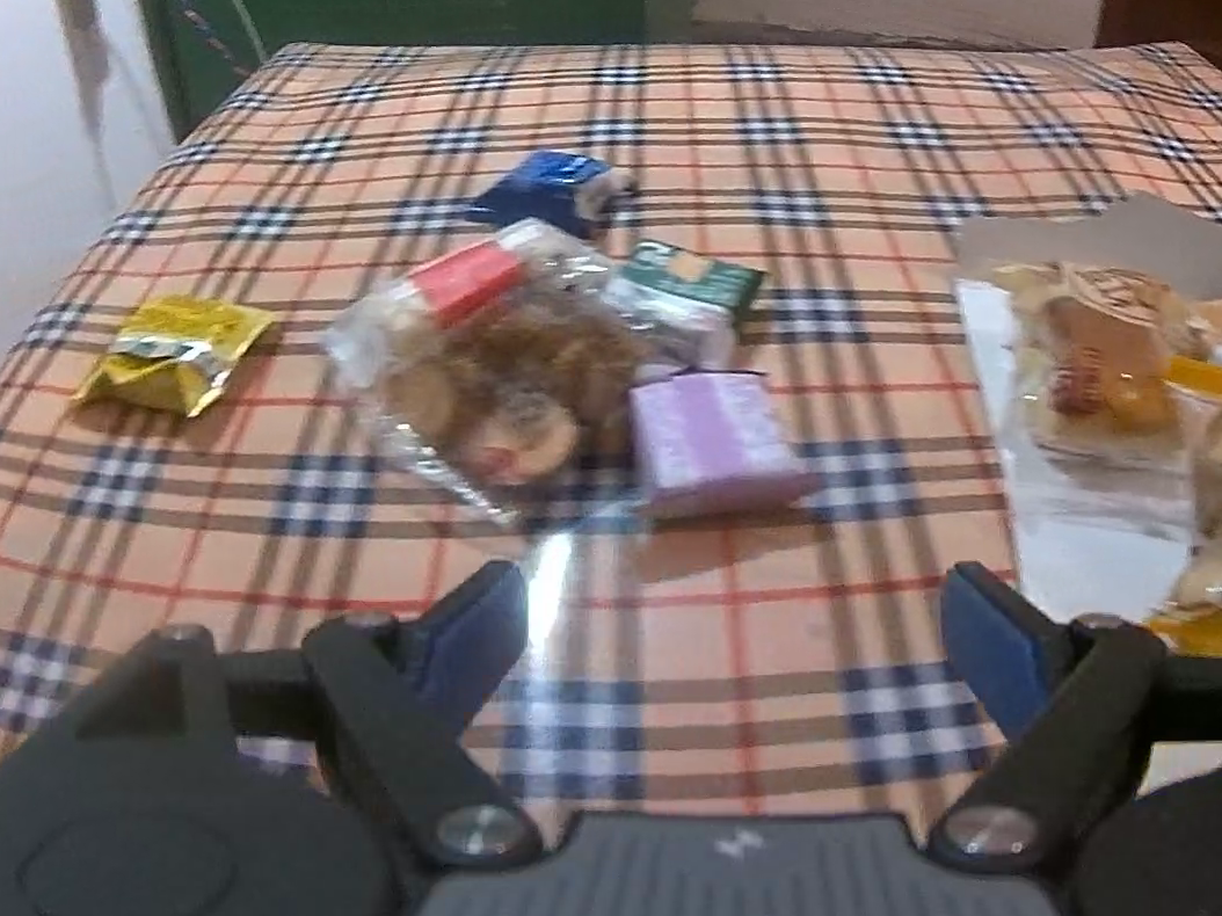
**Question:** Where in the image can you see a yellow packet? Answer absent if you can't see it.
**Answer:** (167, 357)

**Question:** distance camera the green packet
Measure in cm. No need to be exact. Number only. Answer absent if you can't see it.
**Answer:** 36

**Question:** What is the distance between the camera and the purple packet in cm? No need to be exact. Number only. Answer absent if you can't see it.
**Answer:** 29

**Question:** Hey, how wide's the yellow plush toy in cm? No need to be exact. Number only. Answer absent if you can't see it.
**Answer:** absent

**Question:** Find a blue packet. Give the pixel, then the depth in cm. Answer absent if you can't see it.
**Answer:** (550, 188), 41 centimetres

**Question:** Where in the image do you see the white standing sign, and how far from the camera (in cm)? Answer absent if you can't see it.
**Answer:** absent

